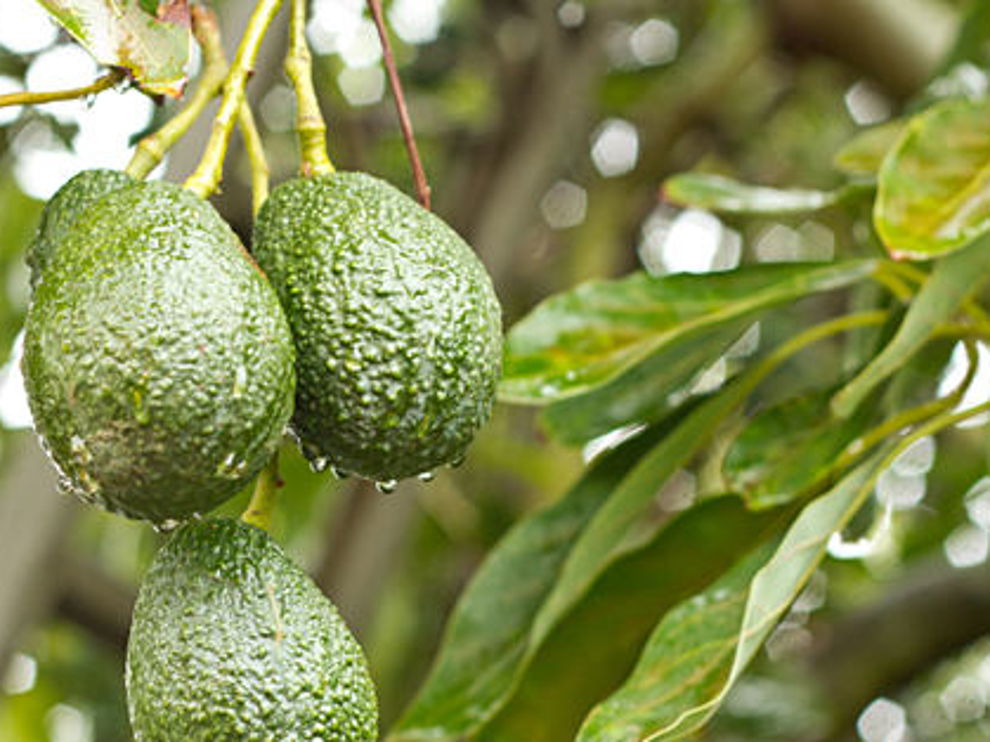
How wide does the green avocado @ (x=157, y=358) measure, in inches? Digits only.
2.6
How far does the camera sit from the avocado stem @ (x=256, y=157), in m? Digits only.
0.510
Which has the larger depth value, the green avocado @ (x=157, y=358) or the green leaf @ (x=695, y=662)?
green leaf
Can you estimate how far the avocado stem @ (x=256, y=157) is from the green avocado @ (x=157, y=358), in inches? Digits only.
3.4
